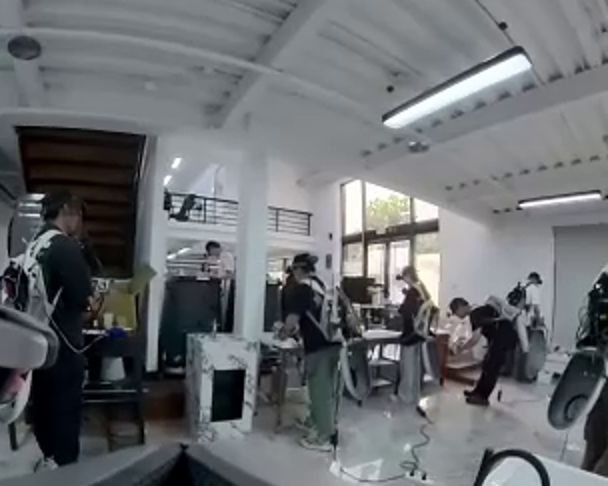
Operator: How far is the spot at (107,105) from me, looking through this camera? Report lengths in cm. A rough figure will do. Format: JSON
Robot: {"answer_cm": 220}
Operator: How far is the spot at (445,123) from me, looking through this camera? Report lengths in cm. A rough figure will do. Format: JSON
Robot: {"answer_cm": 317}
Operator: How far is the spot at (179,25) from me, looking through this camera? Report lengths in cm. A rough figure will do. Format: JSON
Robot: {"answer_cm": 175}
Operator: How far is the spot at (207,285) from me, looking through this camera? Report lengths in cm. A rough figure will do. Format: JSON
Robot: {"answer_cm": 286}
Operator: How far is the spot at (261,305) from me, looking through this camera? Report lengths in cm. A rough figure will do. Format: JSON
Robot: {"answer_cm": 288}
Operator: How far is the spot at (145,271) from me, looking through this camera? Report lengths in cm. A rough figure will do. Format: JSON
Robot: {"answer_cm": 234}
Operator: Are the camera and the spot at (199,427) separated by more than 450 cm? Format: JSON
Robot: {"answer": false}
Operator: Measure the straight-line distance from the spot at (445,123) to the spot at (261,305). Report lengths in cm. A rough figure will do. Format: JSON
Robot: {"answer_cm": 260}
